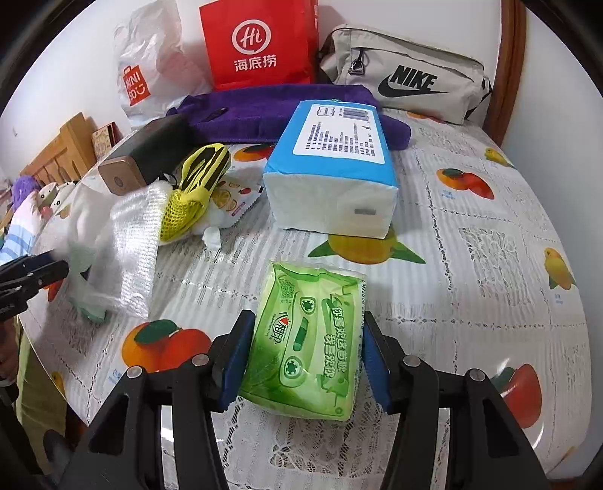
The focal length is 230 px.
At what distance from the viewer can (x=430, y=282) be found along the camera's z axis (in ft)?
0.49

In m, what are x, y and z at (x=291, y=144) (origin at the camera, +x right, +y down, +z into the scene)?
(-0.011, -0.081, 0.156)

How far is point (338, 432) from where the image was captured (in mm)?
96

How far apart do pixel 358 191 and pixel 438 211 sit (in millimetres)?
107

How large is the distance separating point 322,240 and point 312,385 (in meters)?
0.11

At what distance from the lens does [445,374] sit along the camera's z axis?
0.07 m

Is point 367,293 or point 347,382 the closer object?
point 347,382

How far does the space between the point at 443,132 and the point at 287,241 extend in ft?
1.18

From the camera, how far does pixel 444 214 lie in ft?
0.62

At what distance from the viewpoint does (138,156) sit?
0.628 ft

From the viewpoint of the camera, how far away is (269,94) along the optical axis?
0.38 metres

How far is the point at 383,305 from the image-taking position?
0.14 m

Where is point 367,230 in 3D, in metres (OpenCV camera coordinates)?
(0.046, -0.019, 0.169)

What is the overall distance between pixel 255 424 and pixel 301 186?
0.15 meters

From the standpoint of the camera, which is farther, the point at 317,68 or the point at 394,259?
the point at 317,68

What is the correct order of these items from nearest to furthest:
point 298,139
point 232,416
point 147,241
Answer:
point 232,416 < point 147,241 < point 298,139

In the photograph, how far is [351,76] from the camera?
344 mm

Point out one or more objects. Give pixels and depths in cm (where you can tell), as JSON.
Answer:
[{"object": "blurred bubble wrap", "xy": [121, 245], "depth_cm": 13.3}, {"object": "grey Nike bag", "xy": [407, 79], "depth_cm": 31.2}, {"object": "blue tissue brick", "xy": [332, 170], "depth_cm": 13.7}, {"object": "green tissue pack", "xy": [305, 339], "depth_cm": 9.6}, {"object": "yellow mesh pouch", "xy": [196, 189]}]
